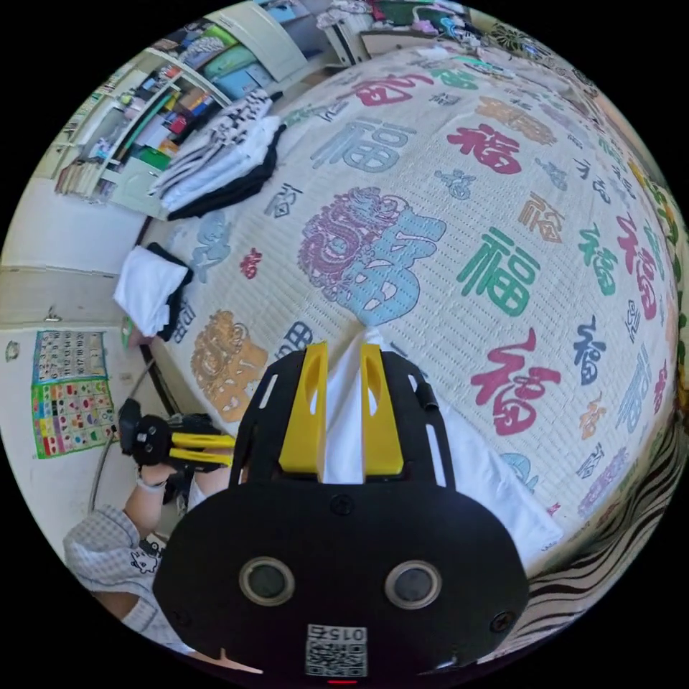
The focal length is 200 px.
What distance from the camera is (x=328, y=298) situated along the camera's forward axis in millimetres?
210

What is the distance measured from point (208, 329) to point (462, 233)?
14.27 inches

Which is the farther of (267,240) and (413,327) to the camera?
(267,240)

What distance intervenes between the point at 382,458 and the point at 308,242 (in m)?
0.23

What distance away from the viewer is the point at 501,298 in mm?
158

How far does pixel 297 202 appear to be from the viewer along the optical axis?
0.22 meters

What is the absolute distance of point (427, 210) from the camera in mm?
176

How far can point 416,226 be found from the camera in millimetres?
180

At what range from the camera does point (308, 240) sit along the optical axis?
0.22 meters

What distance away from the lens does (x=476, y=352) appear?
16.9cm

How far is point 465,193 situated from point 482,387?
21.0 centimetres

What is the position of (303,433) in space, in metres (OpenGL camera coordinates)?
(-0.016, -0.030, -0.068)

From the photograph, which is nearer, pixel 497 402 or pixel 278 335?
pixel 497 402

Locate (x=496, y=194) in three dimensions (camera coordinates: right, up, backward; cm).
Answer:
(17.0, 17.6, -15.0)

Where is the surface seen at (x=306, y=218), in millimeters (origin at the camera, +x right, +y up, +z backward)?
(-50, 162, -216)

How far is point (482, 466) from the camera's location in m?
0.16

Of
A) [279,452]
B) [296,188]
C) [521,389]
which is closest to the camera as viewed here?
[279,452]

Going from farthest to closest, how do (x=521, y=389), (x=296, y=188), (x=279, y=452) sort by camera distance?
(x=296, y=188) > (x=521, y=389) > (x=279, y=452)

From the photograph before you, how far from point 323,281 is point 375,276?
0.06 meters

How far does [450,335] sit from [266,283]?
0.22m

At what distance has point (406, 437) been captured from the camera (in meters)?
0.07

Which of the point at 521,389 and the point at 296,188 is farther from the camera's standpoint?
the point at 296,188

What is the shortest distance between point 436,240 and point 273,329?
206mm
